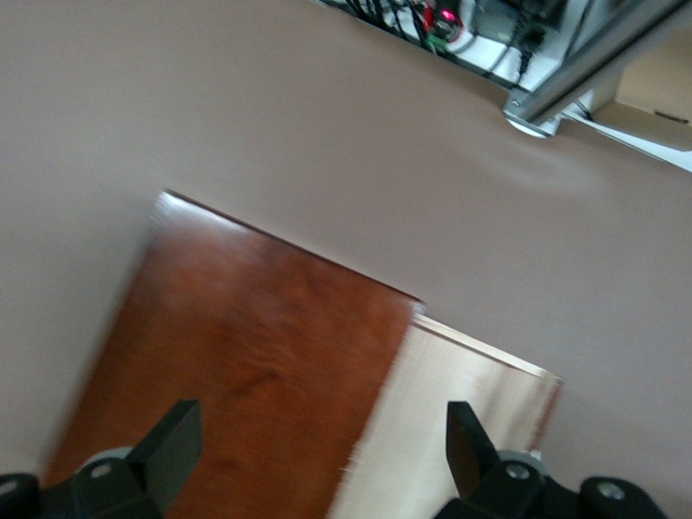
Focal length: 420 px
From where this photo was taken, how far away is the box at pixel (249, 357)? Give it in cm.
37.9 cm.

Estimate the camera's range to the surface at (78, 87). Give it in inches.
23.2 in.

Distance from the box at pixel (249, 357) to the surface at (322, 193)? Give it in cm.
29.1 cm.

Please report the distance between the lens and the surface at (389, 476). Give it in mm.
480 mm.

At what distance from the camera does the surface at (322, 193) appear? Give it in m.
0.597 m.

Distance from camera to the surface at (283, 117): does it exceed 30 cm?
Yep.

